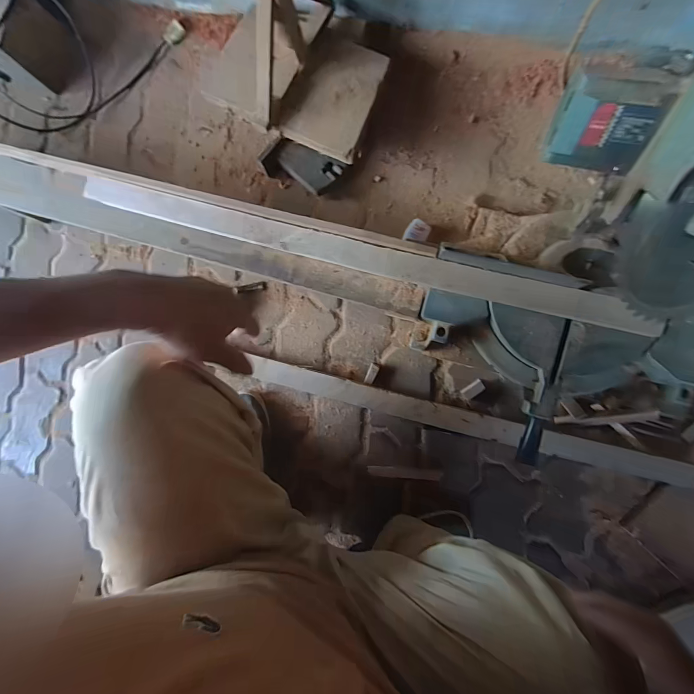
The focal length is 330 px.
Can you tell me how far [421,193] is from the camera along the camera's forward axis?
0.65m

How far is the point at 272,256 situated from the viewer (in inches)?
22.88

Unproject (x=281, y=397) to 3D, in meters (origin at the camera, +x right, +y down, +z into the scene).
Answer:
(-0.136, 0.105, 0.687)

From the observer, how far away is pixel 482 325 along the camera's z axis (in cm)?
55.8

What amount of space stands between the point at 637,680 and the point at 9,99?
133.8 centimetres

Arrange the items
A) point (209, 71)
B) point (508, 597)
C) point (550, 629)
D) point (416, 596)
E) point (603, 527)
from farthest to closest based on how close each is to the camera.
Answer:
point (209, 71), point (603, 527), point (416, 596), point (508, 597), point (550, 629)

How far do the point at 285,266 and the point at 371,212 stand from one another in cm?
22.5

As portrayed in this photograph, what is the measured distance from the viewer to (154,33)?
735 mm

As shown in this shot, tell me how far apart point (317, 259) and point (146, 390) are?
354 mm

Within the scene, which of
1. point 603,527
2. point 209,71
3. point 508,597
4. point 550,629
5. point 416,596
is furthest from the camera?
point 209,71

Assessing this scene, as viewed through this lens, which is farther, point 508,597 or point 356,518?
point 356,518

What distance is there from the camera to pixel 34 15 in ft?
2.25

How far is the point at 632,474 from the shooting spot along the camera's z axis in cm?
59.3

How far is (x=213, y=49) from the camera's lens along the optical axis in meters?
0.73

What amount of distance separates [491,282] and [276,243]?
0.36 metres

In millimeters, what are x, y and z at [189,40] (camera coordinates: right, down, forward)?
(-350, -682, 736)

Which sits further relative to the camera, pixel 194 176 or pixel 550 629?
pixel 194 176

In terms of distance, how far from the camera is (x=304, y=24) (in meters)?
0.60

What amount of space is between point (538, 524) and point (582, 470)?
0.13 meters

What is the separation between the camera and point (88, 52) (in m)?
0.73

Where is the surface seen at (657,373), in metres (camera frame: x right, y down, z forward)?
(0.477, 0.041, 0.508)

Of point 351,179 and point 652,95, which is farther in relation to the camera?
point 351,179

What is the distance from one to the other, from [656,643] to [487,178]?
0.67m
